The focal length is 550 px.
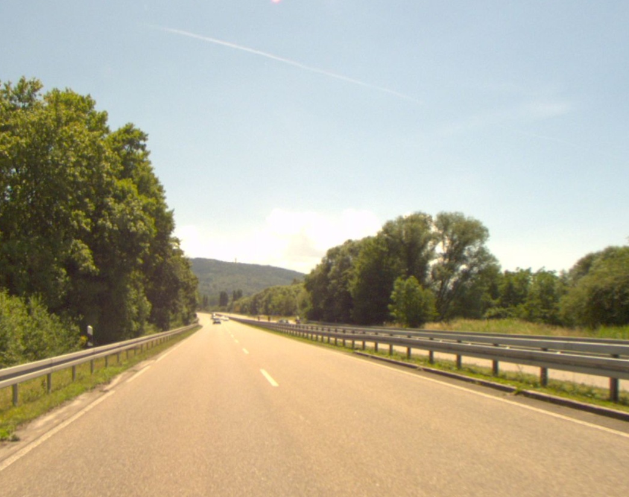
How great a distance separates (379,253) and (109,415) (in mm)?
73973

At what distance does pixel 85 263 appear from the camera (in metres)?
24.3

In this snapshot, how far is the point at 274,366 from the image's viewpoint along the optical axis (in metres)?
18.3

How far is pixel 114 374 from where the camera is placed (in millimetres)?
15002

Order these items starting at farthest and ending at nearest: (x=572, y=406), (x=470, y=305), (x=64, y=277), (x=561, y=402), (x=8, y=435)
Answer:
(x=470, y=305), (x=64, y=277), (x=561, y=402), (x=572, y=406), (x=8, y=435)

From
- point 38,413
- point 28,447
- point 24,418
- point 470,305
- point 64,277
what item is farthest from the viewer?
point 470,305

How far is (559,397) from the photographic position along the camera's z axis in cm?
1130

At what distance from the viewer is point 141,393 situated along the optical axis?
11561mm

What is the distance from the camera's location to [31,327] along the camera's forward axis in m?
16.9

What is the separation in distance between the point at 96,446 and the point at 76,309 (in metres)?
20.7

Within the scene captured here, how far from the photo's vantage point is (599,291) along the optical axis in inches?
1520

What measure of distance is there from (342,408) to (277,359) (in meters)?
11.6

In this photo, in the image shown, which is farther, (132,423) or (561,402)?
(561,402)

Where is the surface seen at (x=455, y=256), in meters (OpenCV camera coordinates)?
(18.90, 1.53, 84.93)

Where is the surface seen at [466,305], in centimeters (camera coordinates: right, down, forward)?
(2082, 869, 8535)

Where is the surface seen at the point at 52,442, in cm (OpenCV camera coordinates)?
(-366, 265, 681)

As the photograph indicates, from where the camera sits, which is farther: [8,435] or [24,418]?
[24,418]

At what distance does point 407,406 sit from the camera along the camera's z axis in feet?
33.2

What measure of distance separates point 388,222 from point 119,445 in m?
79.0

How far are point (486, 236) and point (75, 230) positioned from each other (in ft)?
230

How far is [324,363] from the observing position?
1922cm

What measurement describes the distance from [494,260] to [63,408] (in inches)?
3206

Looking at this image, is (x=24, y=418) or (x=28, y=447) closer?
(x=28, y=447)
